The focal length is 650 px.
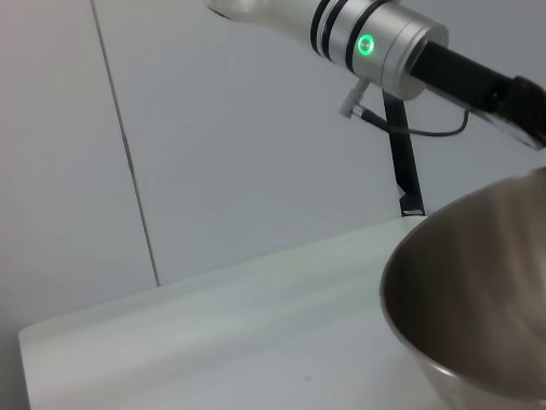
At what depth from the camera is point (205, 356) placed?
0.603 meters

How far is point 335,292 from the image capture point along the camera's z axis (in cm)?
71.0

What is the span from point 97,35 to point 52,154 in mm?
154

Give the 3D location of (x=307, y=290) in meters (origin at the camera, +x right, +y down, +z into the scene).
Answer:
(0.039, 0.096, 0.736)

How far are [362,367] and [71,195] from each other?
1.451 ft

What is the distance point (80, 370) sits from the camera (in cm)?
62.9

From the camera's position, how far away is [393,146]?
96.5 cm

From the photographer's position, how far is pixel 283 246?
911 mm

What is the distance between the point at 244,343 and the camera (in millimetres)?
618

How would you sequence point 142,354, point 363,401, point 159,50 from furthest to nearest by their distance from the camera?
point 159,50 → point 142,354 → point 363,401

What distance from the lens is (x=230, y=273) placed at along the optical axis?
0.868 m

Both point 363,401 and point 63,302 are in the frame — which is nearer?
point 363,401

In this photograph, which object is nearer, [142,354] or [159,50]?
[142,354]

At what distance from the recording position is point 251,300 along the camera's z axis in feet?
2.422

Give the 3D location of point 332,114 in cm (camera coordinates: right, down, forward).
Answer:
(8.4, -12.8, 92.5)

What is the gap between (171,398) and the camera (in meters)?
0.533

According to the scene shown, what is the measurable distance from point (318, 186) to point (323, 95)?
0.417 ft

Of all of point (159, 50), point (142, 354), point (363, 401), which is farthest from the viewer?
point (159, 50)

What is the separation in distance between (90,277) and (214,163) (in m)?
0.214

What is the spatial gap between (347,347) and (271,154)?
1.278ft

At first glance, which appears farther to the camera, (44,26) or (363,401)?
(44,26)

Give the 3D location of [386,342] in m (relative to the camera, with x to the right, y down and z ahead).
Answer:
(0.097, 0.118, 0.561)

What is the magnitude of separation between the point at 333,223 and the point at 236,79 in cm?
24.6
